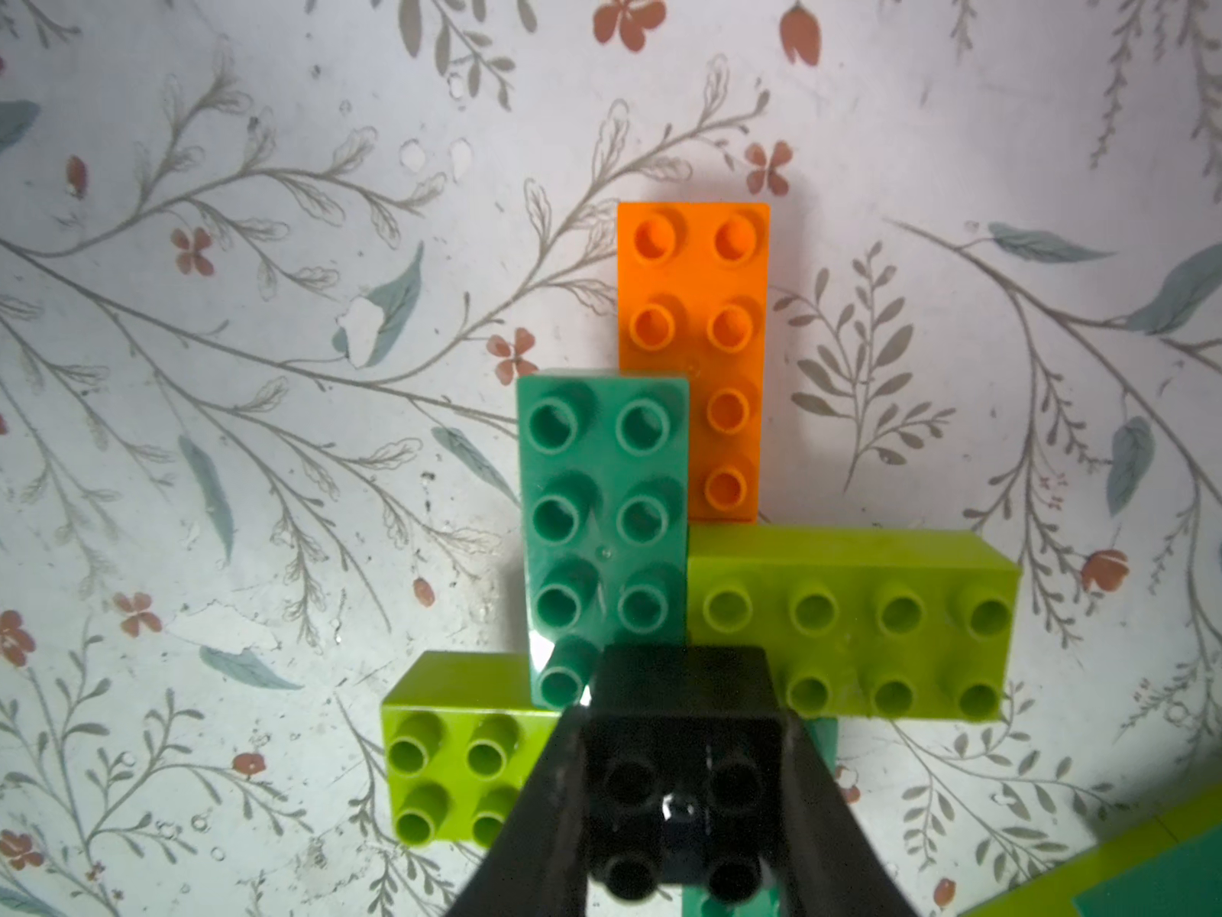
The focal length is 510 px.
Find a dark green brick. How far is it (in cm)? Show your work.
Pixel: (601, 509)
Edge pixels: (524, 540), (687, 540)
Size in the image = 687 − 524 = 163 px
Real size ≈ 3.0 cm
Depth = focal length × real size / size in the image = 510 × 3.0 / 163 = 9.4 cm
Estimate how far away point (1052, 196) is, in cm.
11.9
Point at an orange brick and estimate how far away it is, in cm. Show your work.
Pixel: (693, 318)
Edge pixels: (619, 360), (764, 363)
Size in the image = √((764 − 619)² + (363 − 360)²) = 145 px
Real size ≈ 3.0 cm
Depth = focal length × real size / size in the image = 510 × 3.0 / 145 = 10.6 cm
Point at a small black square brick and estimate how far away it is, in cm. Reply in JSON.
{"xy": [681, 826], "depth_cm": 8.0}
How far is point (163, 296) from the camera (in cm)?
13.6
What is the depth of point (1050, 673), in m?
0.141
